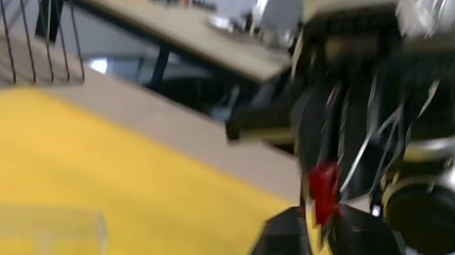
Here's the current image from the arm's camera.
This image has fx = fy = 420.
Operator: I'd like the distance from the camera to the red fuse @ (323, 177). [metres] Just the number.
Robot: 0.098
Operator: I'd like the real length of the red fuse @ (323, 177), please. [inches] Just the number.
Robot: 0.6
